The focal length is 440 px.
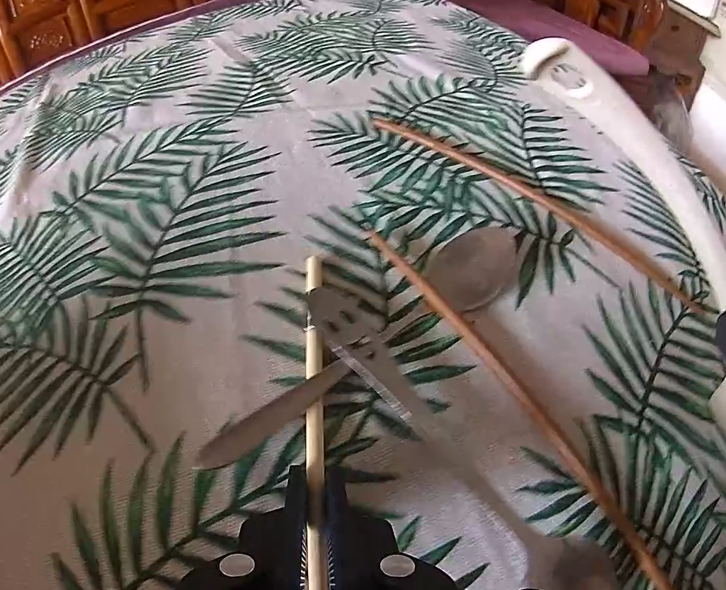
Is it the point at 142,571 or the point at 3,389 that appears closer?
the point at 142,571

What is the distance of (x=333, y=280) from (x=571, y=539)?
13.0cm

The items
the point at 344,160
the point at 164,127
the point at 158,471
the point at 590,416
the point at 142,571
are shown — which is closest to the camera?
the point at 142,571

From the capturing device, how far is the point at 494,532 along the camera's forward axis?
0.381 ft

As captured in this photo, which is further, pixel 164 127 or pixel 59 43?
pixel 59 43

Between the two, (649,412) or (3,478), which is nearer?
(3,478)

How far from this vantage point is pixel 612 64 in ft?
2.520

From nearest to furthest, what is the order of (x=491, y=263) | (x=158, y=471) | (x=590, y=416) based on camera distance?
(x=158, y=471) → (x=590, y=416) → (x=491, y=263)

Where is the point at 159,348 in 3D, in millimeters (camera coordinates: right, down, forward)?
(-76, 18, 150)

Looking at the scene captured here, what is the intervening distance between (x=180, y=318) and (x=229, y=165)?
10.0 cm

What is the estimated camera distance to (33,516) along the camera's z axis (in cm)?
10.5

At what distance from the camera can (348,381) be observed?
0.146 metres

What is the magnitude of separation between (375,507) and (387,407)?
3.4cm

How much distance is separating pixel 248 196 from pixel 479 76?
8.98 inches

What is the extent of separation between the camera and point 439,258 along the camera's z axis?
0.589 feet

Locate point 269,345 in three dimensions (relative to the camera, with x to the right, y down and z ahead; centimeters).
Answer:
(-3.3, 1.8, 15.3)

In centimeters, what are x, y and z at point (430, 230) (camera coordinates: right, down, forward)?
(3.0, -2.9, 19.4)

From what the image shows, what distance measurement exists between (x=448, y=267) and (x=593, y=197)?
11.9 cm

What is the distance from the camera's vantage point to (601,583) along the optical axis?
103 millimetres

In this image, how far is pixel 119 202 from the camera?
203 mm

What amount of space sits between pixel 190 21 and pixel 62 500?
511 mm

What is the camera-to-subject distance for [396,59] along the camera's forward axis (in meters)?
0.325

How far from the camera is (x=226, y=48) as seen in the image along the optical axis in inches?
13.58
